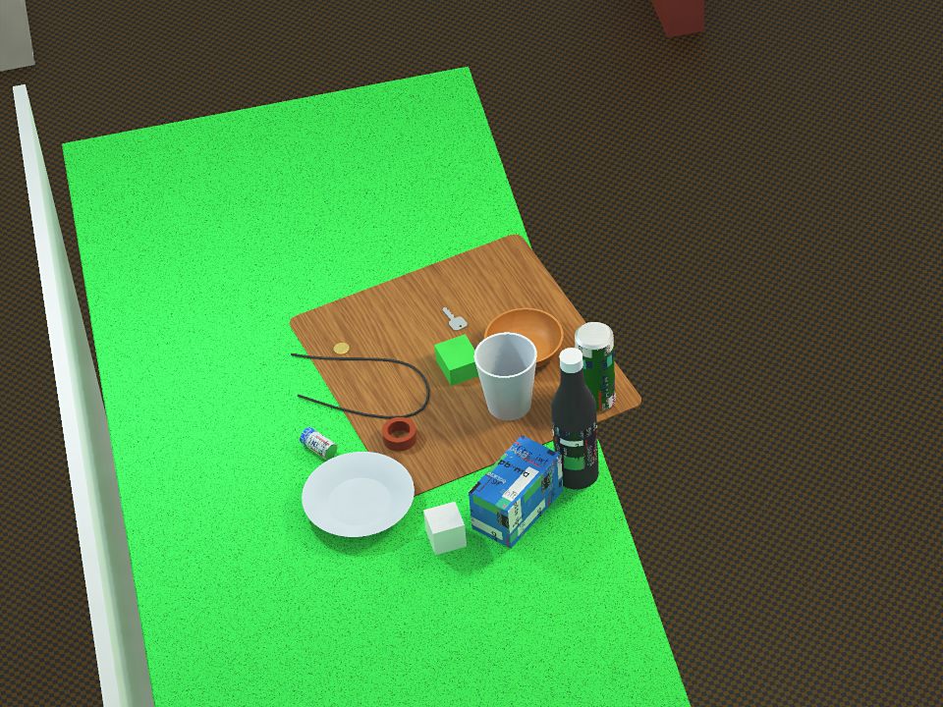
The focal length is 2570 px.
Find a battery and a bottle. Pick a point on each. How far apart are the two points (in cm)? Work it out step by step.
Battery: pixel (318, 443), depth ~ 356.6 cm
Bottle: pixel (575, 423), depth ~ 341.4 cm
Offset across the image ~ 35.0 cm
Depth offset = 356.6 - 341.4 = 15.2 cm
Straight-line distance = sqrt(offset across the image**2 + depth offset**2) = sqrt(35.0**2 + 15.2**2) = 38.2 cm
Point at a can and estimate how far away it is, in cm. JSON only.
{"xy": [597, 361], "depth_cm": 352.5}
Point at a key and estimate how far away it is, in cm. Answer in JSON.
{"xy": [455, 322], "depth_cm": 374.0}
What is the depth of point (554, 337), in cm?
368.8
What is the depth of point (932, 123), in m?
5.211
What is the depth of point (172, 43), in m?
5.547
